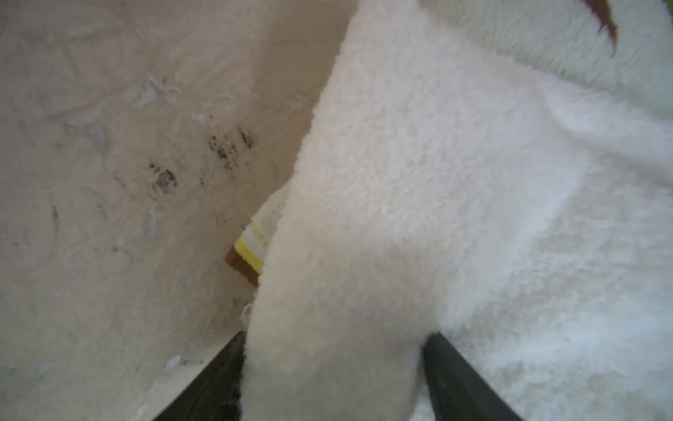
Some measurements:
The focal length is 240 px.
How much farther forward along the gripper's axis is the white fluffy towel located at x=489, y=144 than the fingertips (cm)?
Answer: Around 1.5 cm.
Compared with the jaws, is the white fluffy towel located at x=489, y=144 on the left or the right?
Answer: Right.
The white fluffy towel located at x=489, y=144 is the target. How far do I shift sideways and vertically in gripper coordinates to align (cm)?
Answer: Right by 4.9 cm; up by 7.2 cm.
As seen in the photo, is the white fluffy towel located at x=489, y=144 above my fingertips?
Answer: Yes.
